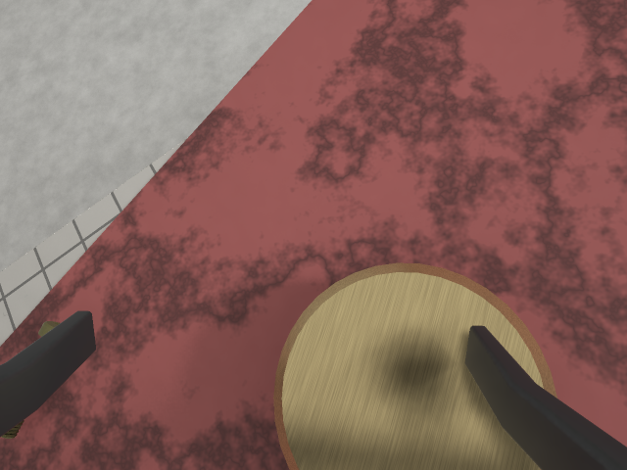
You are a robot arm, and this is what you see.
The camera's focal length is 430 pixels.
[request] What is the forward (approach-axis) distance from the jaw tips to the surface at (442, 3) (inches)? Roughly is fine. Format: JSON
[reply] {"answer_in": 5}
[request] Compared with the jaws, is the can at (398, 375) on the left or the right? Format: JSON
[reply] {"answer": "right"}
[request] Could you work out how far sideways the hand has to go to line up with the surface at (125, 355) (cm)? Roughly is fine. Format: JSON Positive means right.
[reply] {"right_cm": -7}
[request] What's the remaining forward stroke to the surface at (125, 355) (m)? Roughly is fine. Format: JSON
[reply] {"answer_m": 0.06}
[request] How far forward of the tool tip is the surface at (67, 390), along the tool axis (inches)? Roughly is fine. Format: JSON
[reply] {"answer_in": 2}
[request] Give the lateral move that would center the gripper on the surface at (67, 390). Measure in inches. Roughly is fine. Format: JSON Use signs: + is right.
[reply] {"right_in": -4}
